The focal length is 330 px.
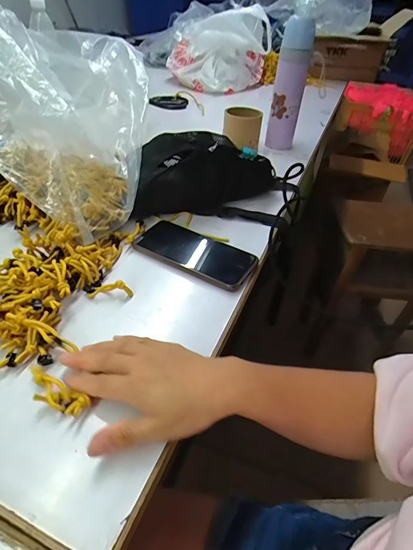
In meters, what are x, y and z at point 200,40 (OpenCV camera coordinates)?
(-0.020, -0.750, 1.068)

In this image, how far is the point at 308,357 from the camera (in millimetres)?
1471

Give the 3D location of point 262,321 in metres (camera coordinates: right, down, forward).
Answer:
(0.241, 0.200, 1.443)

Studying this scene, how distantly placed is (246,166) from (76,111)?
1.182 ft

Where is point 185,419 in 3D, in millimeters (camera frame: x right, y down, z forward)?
(-16, 111, 258)

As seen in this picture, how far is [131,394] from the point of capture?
0.872 feet

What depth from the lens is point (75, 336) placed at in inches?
13.79

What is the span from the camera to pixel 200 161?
51.7 centimetres

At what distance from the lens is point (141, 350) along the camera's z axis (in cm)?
30.1

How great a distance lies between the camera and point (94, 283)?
399 mm

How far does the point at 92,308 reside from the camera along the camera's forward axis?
1.241 ft

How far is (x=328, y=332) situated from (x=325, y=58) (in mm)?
1086

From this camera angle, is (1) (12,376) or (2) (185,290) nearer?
(1) (12,376)

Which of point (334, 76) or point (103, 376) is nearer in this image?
point (103, 376)

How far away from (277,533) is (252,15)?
1361 millimetres

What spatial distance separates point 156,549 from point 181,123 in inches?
43.39

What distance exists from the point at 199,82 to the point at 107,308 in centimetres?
95.1

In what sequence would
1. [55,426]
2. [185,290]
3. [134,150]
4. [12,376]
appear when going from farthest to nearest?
[134,150]
[185,290]
[12,376]
[55,426]

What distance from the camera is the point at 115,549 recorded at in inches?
8.60

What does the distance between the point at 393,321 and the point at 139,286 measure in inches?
40.94

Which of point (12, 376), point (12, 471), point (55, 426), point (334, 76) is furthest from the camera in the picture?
point (334, 76)

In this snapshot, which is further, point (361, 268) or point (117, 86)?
point (361, 268)

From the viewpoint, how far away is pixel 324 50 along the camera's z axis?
1293 millimetres
